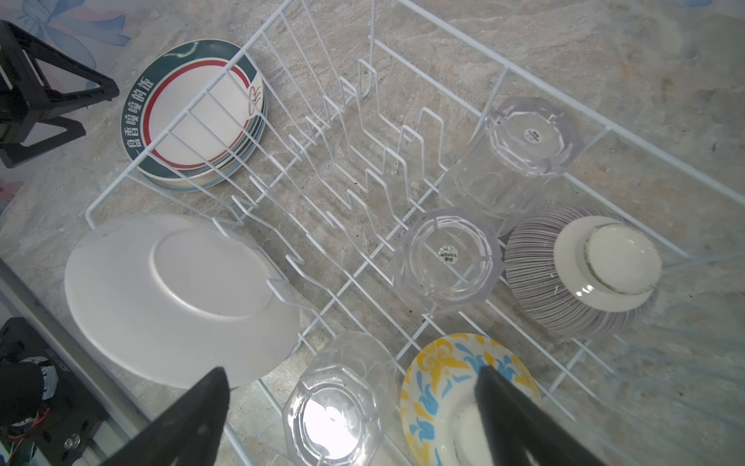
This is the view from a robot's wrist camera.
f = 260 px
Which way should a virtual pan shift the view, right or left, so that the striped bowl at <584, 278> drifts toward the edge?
left
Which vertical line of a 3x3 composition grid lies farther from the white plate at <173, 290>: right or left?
right
